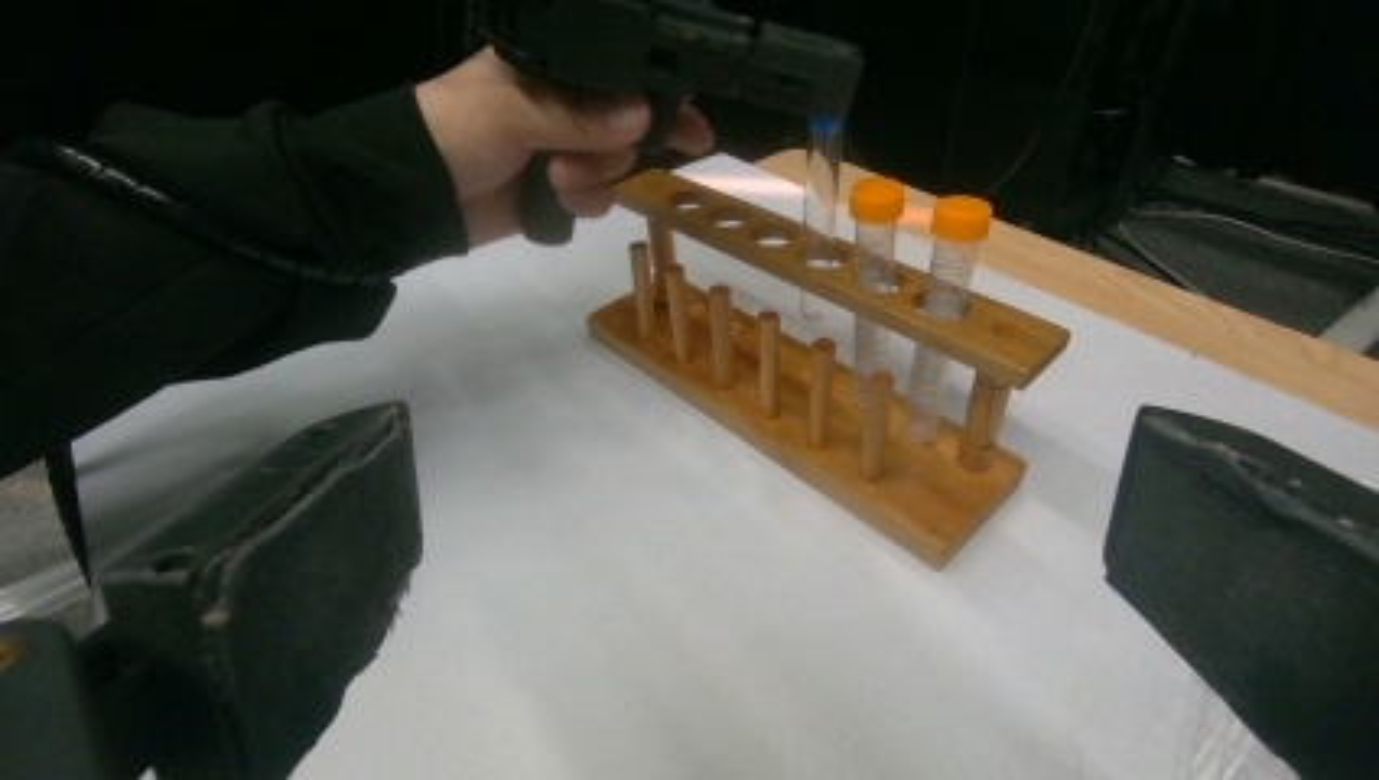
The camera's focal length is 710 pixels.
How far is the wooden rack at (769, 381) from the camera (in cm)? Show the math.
Actual span ≈ 20.7 cm
Edge pixels: (627, 297), (1010, 452)
Span in pixels = sqrt((1010 - 627)^2 + (452 - 297)^2) = 413 px
Distance from the camera = focal length * actual span / span in pixels = 710 * 20.7 / 413 = 35.6 cm
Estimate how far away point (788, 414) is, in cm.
34.4
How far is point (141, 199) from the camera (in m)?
0.247
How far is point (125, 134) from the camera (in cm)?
25.6
